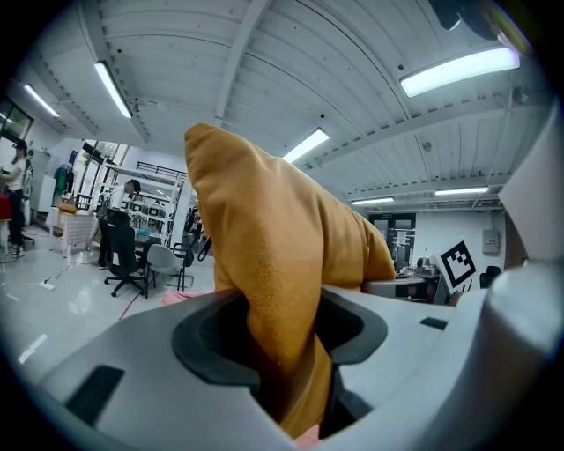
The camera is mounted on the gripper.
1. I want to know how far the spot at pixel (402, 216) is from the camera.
Around 389.1 centimetres
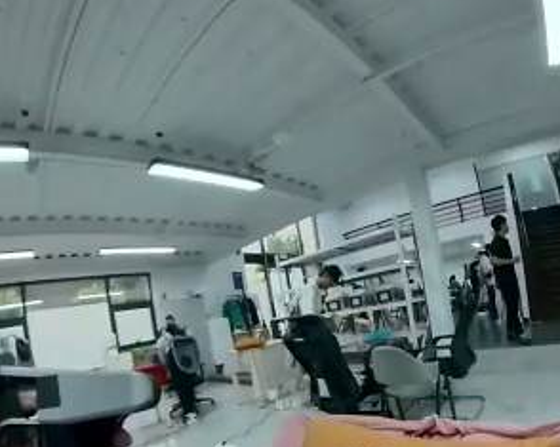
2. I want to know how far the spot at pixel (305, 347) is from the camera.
Around 181.8 centimetres
